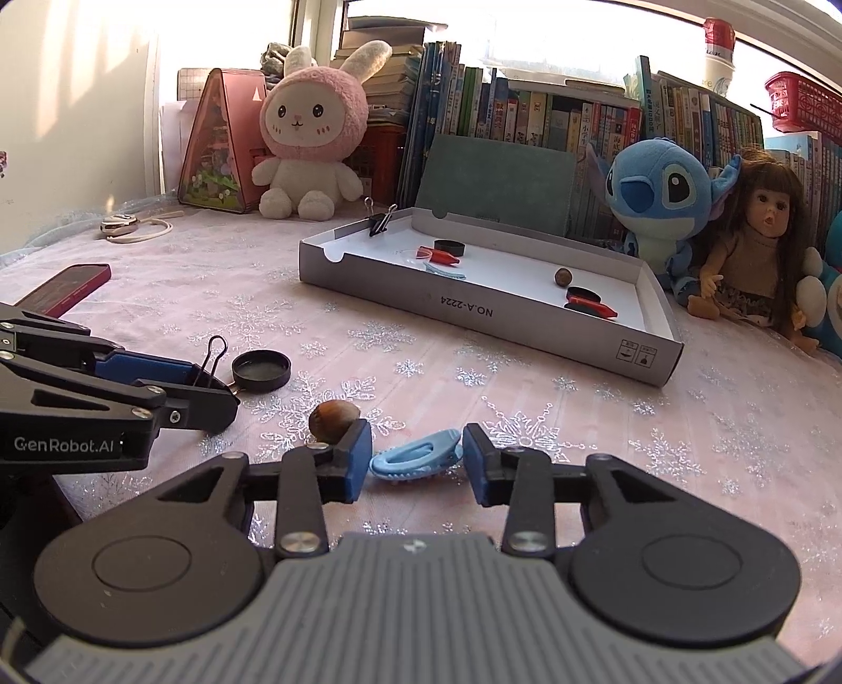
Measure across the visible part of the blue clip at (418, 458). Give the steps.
Physical size ≈ 1.5 cm
Opposite edges: (412, 441), (425, 477)
Size in the image = sqrt((425 - 412)^2 + (477 - 441)^2) = 38 px
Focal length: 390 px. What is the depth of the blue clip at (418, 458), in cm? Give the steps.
Distance = focal length * physical size / size in the image = 390 * 1.5 / 38 = 15.4 cm
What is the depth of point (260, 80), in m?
0.54
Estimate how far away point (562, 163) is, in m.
0.48
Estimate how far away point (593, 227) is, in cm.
52.4
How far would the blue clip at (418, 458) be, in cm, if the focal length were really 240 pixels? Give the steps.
Distance = focal length * physical size / size in the image = 240 * 1.5 / 38 = 9.5 cm
